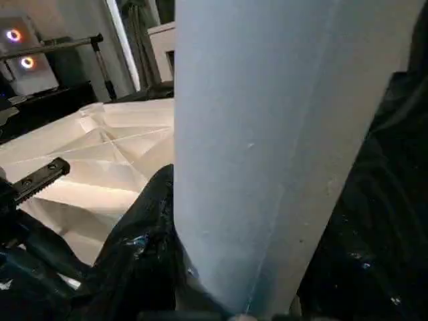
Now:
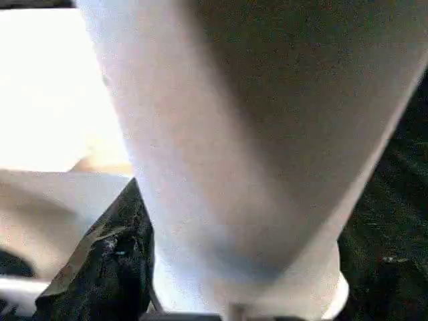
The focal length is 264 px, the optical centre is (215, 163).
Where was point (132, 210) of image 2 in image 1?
on the gripper
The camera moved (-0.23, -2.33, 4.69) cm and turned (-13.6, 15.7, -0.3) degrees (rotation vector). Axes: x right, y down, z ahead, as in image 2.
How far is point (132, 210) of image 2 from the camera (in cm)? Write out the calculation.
Same point in image 1: it moves with the camera, so can't triangulate
Depth by eye ≈ 7.3 cm
